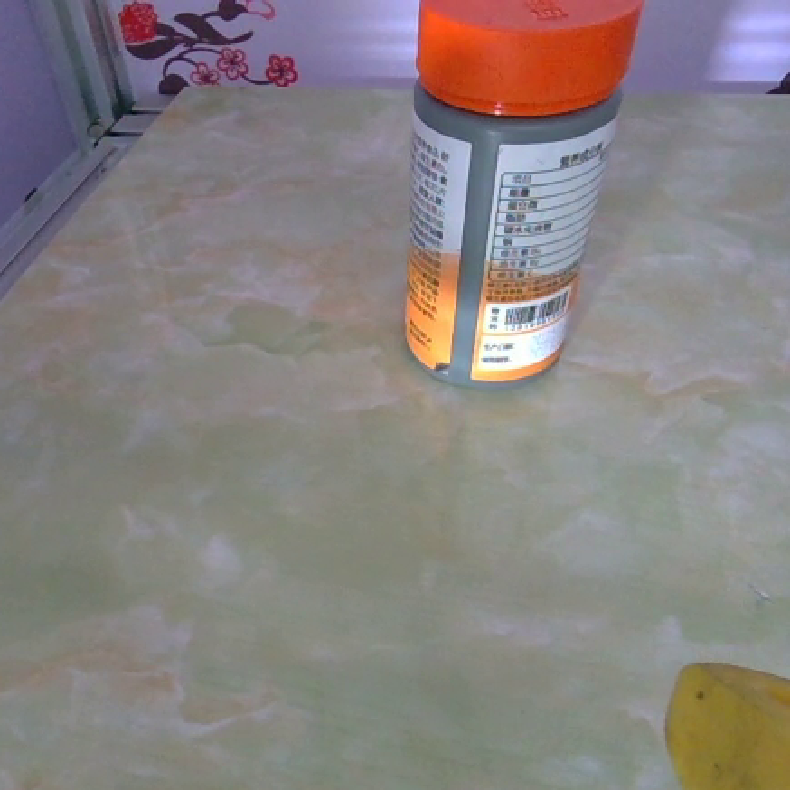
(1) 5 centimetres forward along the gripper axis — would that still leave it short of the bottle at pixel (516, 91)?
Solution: Yes
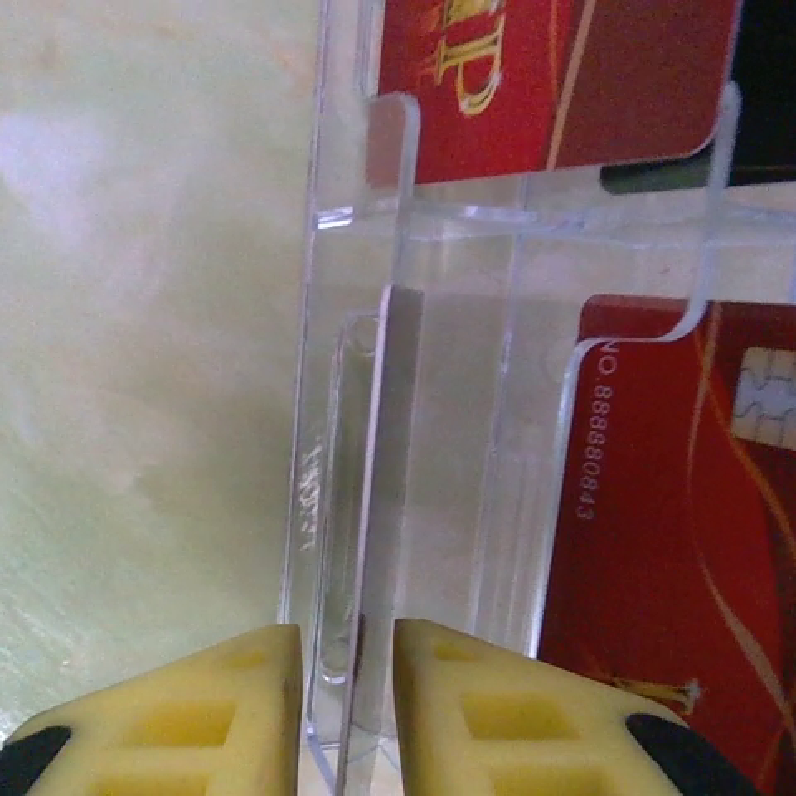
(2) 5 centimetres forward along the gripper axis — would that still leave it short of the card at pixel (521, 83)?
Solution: No
